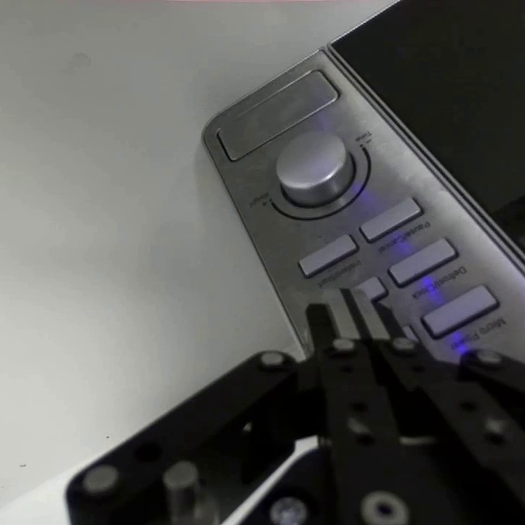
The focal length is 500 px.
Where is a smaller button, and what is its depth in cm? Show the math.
Pixel: (340, 249)
Endpoints: (301, 270), (353, 241)
Size in pixels = sqrt((353 - 301)**2 + (270 - 241)**2) = 60 px
Actual size ~ 2.3 cm
Distance from the camera = focal length * actual size / size in pixels = 500 * 2.3 / 60 = 19.2 cm
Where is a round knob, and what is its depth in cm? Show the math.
Pixel: (314, 161)
Endpoints: (281, 185), (347, 152)
Size in pixels = sqrt((347 - 281)**2 + (185 - 152)**2) = 74 px
Actual size ~ 3.0 cm
Distance from the camera = focal length * actual size / size in pixels = 500 * 3.0 / 74 = 20.3 cm
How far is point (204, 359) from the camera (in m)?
0.467
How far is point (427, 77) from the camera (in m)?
0.221
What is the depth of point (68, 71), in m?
0.231
